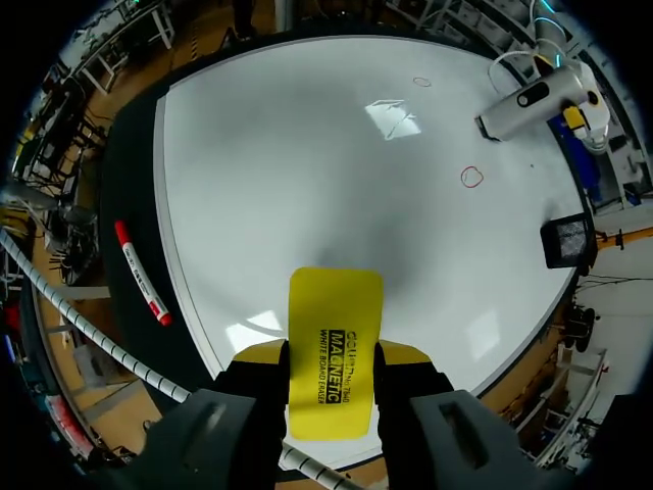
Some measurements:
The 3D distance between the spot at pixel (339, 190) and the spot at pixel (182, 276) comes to 174 millimetres.
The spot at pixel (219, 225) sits 181 millimetres from the camera.
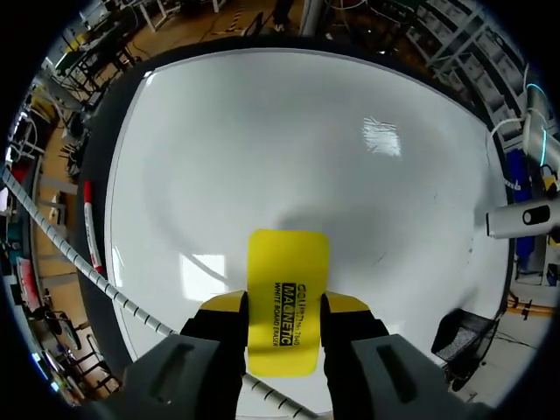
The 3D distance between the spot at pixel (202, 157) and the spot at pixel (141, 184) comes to 88 millimetres.
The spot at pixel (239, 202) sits 175 millimetres from the camera.
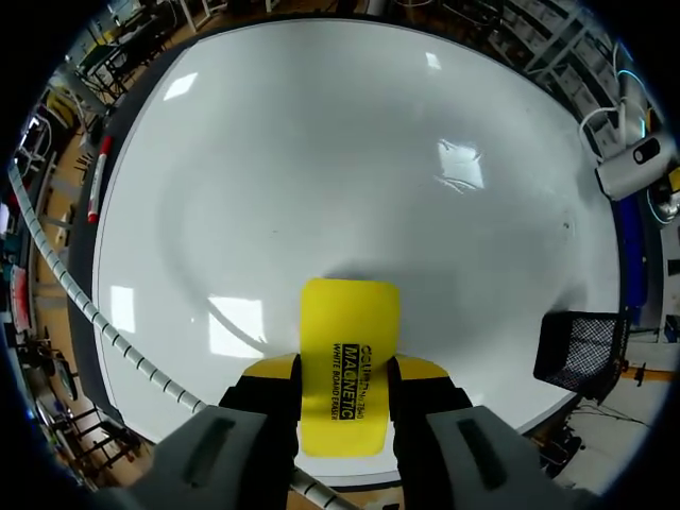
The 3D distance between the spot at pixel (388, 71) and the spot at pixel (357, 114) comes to 89 millimetres.
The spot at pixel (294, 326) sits 141 millimetres from the camera.
